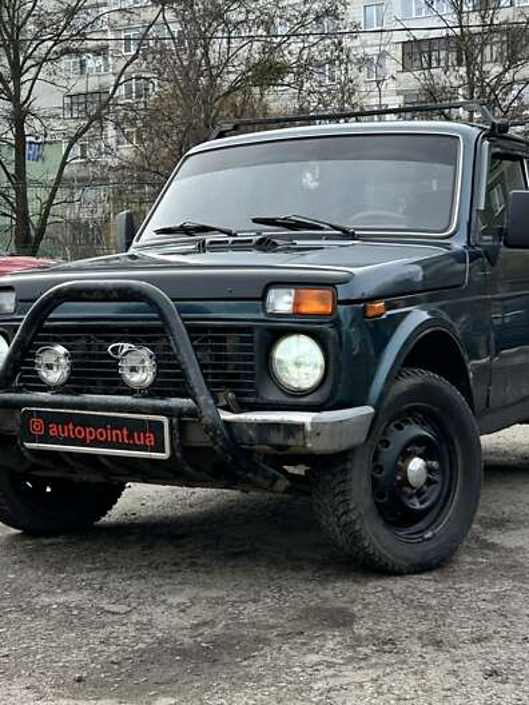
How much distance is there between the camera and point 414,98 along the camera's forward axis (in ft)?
155

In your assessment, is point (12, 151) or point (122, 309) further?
point (12, 151)

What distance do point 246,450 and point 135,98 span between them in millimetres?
30206

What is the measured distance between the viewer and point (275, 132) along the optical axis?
6.00m

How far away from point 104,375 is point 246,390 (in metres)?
0.58

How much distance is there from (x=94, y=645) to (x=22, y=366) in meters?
1.22

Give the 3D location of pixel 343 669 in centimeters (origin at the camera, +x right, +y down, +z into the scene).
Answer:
(24, 97, 372)

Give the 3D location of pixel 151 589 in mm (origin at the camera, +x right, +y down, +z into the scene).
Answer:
(-436, 915, 4668)

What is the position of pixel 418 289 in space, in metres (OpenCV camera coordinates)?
(0.62, -0.26, 4.81)

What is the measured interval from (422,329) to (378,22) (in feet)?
182

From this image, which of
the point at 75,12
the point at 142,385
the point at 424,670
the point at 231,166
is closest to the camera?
the point at 424,670

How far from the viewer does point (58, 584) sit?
15.7ft

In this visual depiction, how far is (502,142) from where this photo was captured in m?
6.24

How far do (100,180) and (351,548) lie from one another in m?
22.2

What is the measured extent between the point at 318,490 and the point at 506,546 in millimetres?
1272

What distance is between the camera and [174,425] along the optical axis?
4.30 meters

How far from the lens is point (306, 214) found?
18.0ft

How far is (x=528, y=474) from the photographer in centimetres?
740

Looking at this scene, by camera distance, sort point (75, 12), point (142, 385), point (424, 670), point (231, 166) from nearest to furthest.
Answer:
1. point (424, 670)
2. point (142, 385)
3. point (231, 166)
4. point (75, 12)

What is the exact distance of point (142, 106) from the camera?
103 feet

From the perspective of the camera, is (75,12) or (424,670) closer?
(424,670)

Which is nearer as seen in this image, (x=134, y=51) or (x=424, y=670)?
(x=424, y=670)

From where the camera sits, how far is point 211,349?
4.42 metres
